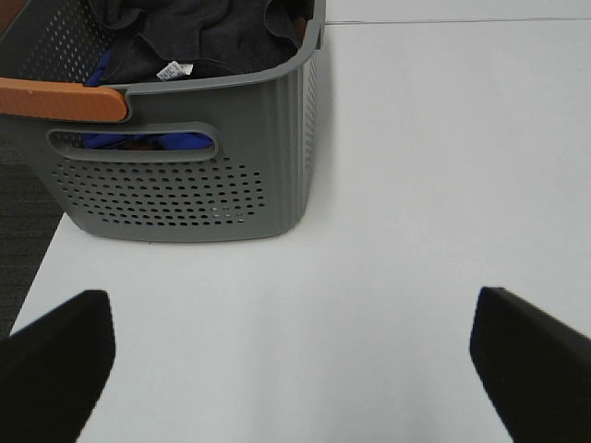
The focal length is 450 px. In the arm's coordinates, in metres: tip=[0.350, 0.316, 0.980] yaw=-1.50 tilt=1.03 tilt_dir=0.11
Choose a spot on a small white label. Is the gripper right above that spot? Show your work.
Small white label: pixel (173, 70)
Where the gripper would land: below the image
Error right in the image ≈ -0.129 m
Error up in the image ≈ 0.343 m
Image right, in the arm's axes = (cos(yaw), sin(yaw)) = (cos(-1.50), sin(-1.50)) = (0.071, -0.997)
Image up, in the arm's axes = (-sin(yaw), cos(yaw)) = (0.997, 0.071)
Move = error right × image right + error up × image up = -0.129 × (0.071, -0.997) + 0.343 × (0.997, 0.071) = (0.333, 0.153) m
Goal = tip + move = (0.350, 0.316) + (0.333, 0.153) = (0.683, 0.469) m
Length of the move = √(0.333² + 0.153²) = 0.366 m
Lined up (within 0.02 m)? 0.366 ≥ 0.02, so no
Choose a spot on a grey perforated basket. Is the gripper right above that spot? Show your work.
Grey perforated basket: pixel (185, 185)
Where the gripper would land: below the image
Error right in the image ≈ -0.092 m
Error up in the image ≈ 0.185 m
Image right, in the arm's axes = (cos(yaw), sin(yaw)) = (cos(-1.50), sin(-1.50)) = (0.071, -0.997)
Image up, in the arm's axes = (-sin(yaw), cos(yaw)) = (0.997, 0.071)
Move = error right × image right + error up × image up = -0.092 × (0.071, -0.997) + 0.185 × (0.997, 0.071) = (0.178, 0.105) m
Goal = tip + move = (0.350, 0.316) + (0.178, 0.105) = (0.528, 0.421) m
Length of the move = √(0.178² + 0.105²) = 0.207 m
Lined up (within 0.02 m)? 0.207 ≥ 0.02, so no
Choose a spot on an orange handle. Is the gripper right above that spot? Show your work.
Orange handle: pixel (61, 99)
Where the gripper would land: below the image
Error right in the image ≈ -0.150 m
Error up in the image ≈ 0.181 m
Image right, in the arm's axes = (cos(yaw), sin(yaw)) = (cos(-1.50), sin(-1.50)) = (0.071, -0.997)
Image up, in the arm's axes = (-sin(yaw), cos(yaw)) = (0.997, 0.071)
Move = error right × image right + error up × image up = -0.150 × (0.071, -0.997) + 0.181 × (0.997, 0.071) = (0.170, 0.162) m
Goal = tip + move = (0.350, 0.316) + (0.170, 0.162) = (0.520, 0.478) m
Length of the move = √(0.170² + 0.162²) = 0.235 m
Lined up (within 0.02 m)? 0.235 ≥ 0.02, so no
